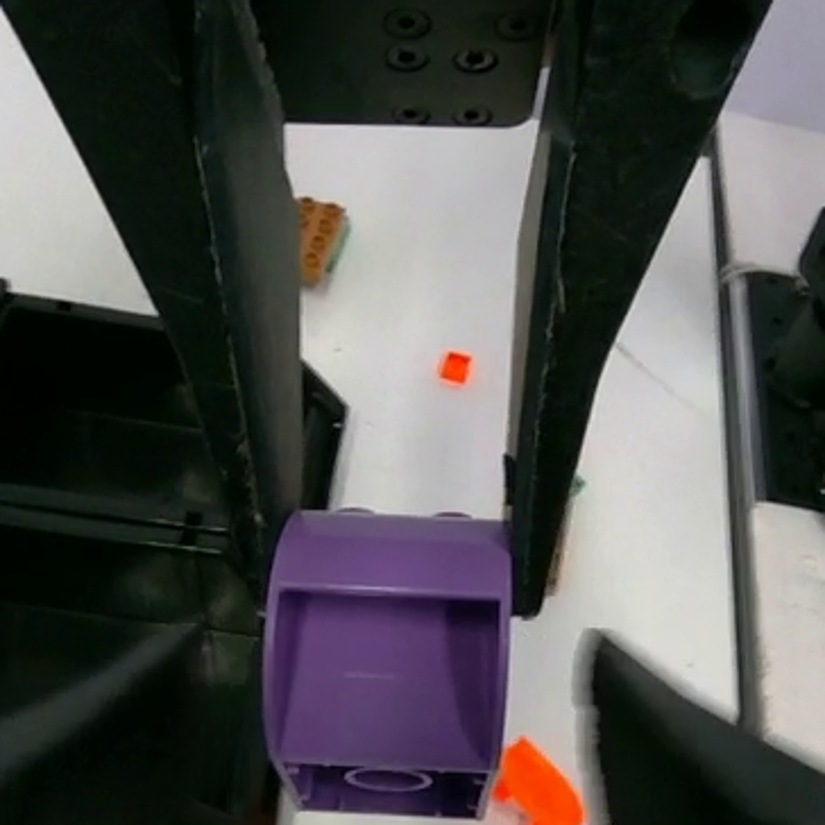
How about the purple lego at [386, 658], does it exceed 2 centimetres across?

Yes

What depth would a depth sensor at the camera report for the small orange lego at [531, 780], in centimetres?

42.1 centimetres

